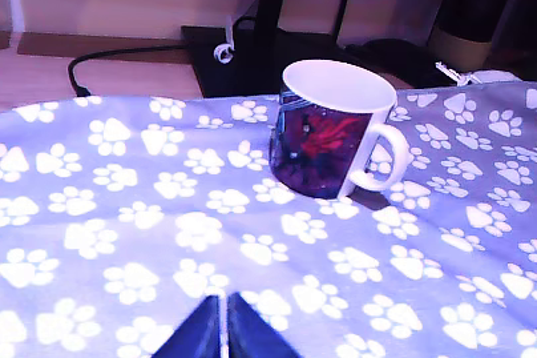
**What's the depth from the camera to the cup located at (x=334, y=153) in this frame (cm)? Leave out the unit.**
41.6

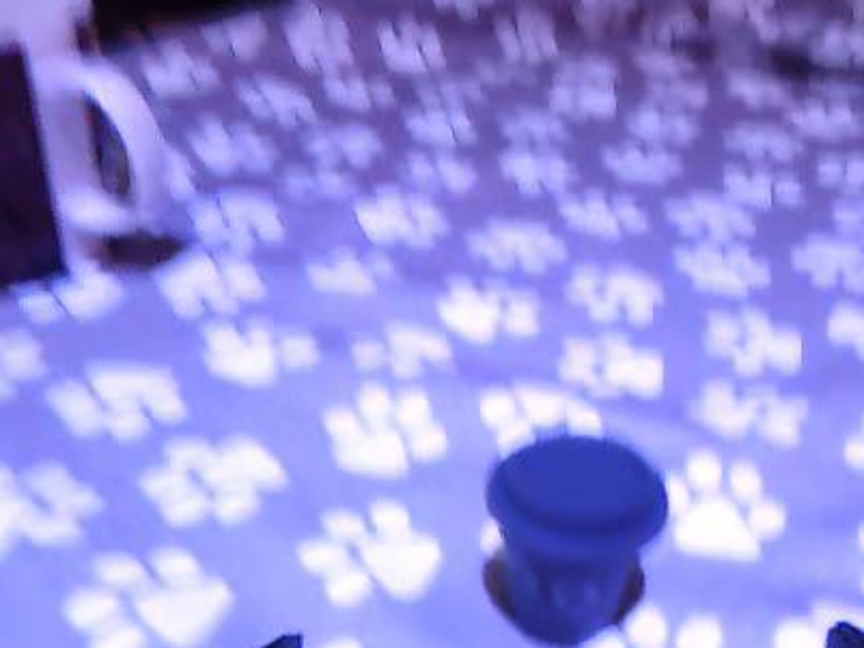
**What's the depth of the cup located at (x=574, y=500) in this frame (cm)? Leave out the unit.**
18.5

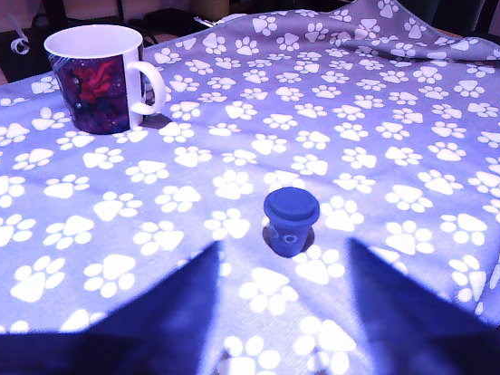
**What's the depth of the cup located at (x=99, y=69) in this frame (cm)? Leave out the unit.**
34.4

